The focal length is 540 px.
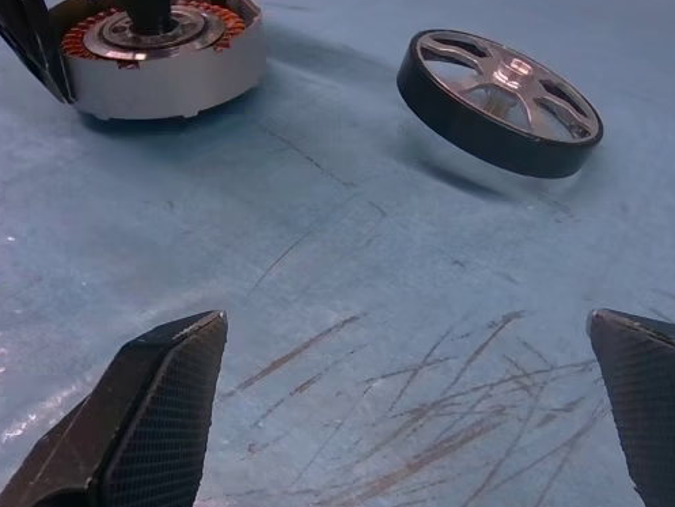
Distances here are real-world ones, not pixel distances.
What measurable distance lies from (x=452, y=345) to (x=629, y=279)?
0.229 feet

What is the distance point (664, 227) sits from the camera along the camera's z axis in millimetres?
195

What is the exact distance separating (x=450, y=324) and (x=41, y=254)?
0.441 ft

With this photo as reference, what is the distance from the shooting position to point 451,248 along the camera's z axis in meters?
0.18

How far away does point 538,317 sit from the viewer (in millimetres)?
163

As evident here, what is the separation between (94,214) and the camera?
19.2cm

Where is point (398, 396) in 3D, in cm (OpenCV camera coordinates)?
(1.6, 3.8, 14.3)

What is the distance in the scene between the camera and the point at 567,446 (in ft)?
0.44

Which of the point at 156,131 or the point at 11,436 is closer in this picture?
the point at 11,436

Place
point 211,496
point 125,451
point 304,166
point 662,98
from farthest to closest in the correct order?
1. point 662,98
2. point 304,166
3. point 211,496
4. point 125,451

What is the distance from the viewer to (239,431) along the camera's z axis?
13.5cm

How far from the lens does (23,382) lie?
0.469 feet

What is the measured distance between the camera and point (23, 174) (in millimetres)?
207

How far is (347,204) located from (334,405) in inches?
3.26

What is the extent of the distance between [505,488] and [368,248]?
0.09 meters

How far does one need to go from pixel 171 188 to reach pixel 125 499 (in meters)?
0.15

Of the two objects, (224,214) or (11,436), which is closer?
(11,436)

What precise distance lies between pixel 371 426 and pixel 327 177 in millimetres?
105

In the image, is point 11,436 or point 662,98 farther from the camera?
point 662,98

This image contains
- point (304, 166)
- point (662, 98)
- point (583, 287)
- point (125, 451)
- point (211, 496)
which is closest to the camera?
point (125, 451)

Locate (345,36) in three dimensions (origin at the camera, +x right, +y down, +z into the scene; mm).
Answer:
(5, -122, 302)

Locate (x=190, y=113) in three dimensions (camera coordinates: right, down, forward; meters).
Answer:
(-0.062, -0.059, 0.227)

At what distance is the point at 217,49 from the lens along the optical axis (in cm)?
22.5
